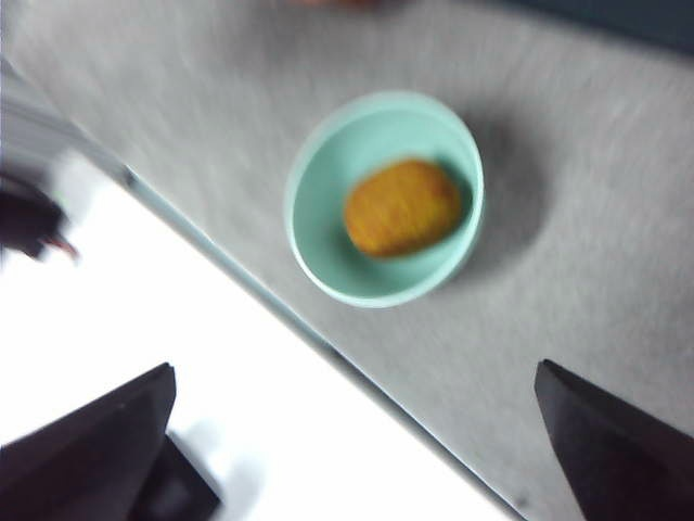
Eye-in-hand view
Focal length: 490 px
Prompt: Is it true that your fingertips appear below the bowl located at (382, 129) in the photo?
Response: yes

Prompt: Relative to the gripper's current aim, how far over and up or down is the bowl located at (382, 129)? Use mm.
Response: right 16 mm, up 37 mm

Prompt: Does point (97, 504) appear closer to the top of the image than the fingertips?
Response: no

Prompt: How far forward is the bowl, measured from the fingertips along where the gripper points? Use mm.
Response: 208 mm

